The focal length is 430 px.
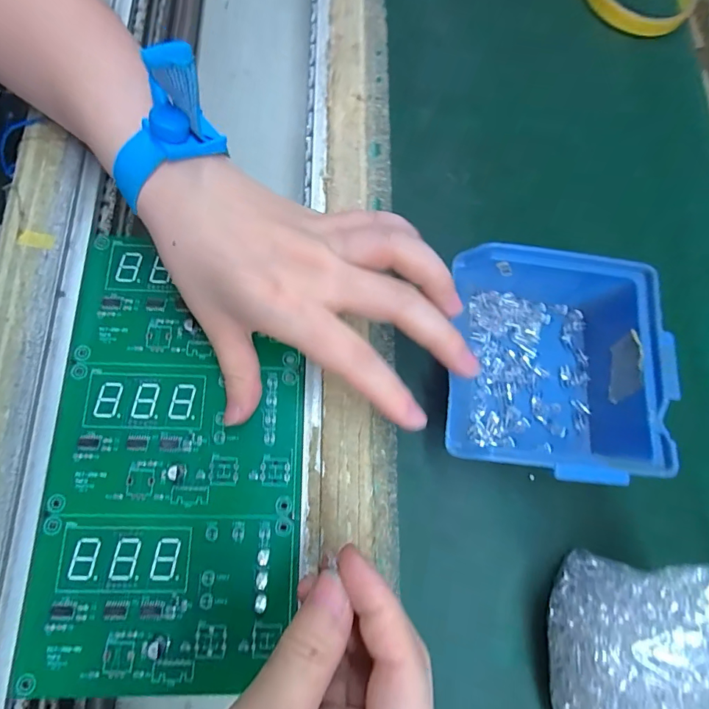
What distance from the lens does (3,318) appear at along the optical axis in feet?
0.705

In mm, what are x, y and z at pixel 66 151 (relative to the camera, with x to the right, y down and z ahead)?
(-173, -121, 244)

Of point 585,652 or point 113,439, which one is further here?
point 113,439

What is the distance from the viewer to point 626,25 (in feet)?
1.075

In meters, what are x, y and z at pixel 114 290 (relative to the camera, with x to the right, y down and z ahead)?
(-0.137, -0.036, 0.236)

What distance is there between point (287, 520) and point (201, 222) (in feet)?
0.495

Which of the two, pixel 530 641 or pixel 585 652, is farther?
pixel 530 641

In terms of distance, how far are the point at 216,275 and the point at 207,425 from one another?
8.6 cm

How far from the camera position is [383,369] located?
183 millimetres

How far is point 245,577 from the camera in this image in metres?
0.210

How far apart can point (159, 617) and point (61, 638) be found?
0.147 ft

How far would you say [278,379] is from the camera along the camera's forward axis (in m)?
0.236

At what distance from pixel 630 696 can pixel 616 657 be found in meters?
0.012

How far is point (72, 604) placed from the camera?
19.8 centimetres

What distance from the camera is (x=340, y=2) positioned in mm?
298

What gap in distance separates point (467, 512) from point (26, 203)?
0.295 meters

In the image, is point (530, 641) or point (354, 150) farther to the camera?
point (354, 150)

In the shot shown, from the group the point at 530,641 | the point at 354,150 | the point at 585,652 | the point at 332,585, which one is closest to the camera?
the point at 332,585

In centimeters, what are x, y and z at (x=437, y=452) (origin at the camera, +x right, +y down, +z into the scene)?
(4.2, 5.0, 22.7)

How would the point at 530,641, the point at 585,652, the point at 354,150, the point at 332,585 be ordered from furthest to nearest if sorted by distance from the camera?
the point at 354,150 > the point at 530,641 > the point at 585,652 > the point at 332,585

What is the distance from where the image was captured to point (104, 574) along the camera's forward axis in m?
0.203

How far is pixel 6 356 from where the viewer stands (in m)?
0.210

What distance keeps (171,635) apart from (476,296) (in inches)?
9.06
